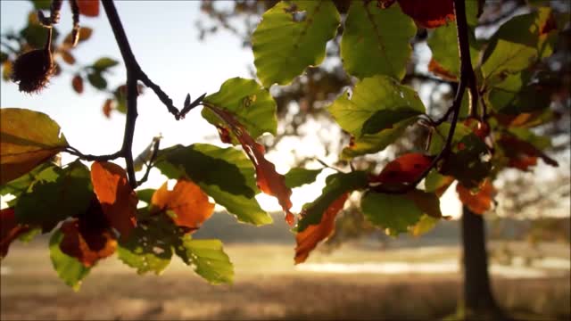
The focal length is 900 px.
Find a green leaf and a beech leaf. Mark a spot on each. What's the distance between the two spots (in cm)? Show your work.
Green leaf: at (218, 177), depth ≈ 44.2 cm
Beech leaf: at (114, 195), depth ≈ 43.1 cm
Offset across the image ≈ 4.9 cm
Depth offset = 44.2 − 43.1 = 1.1 cm
Distance = √(offset across the image² + depth offset²) = √(4.9² + 1.1²) = 5.0 cm
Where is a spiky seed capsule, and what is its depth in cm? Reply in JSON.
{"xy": [33, 70], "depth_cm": 47.5}
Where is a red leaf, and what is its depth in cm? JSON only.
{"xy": [260, 164], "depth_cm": 42.9}
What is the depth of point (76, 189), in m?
0.431
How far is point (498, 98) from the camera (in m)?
0.549
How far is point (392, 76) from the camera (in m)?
0.496
